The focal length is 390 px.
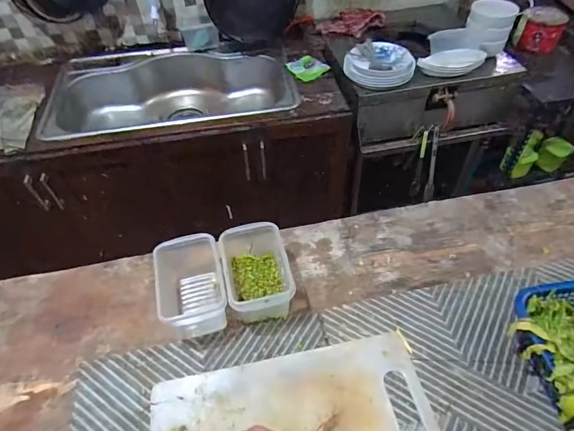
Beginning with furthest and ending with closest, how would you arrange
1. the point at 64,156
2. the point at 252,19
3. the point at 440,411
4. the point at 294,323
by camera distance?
1. the point at 252,19
2. the point at 64,156
3. the point at 294,323
4. the point at 440,411

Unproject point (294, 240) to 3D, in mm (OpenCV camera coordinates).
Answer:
(15, 51, 796)

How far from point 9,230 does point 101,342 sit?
2.862 feet

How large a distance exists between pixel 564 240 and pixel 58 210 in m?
1.424

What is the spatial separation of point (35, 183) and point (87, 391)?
0.893 metres

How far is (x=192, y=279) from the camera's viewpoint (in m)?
0.747

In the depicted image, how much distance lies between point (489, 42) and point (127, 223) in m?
1.354

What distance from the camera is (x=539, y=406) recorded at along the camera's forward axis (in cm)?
55.9

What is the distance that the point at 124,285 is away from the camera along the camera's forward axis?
73.3 centimetres

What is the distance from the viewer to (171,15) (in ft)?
4.940

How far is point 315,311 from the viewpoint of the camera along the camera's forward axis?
0.673 metres

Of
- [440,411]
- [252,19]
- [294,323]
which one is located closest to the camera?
[440,411]

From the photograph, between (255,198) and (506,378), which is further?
(255,198)

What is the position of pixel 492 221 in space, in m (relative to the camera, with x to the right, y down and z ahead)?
(0.419, 0.013, 0.799)

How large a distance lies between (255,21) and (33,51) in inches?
34.30

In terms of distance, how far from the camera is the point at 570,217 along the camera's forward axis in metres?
0.796

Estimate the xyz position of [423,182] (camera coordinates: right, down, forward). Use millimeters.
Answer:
(490, -118, 1403)

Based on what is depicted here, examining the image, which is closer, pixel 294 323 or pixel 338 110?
pixel 294 323

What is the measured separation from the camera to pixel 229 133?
1285 mm

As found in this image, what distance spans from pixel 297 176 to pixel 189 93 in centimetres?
64.2

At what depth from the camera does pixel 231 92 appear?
162.5 centimetres

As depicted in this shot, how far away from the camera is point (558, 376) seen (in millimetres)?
501

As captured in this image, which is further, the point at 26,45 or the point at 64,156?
the point at 26,45
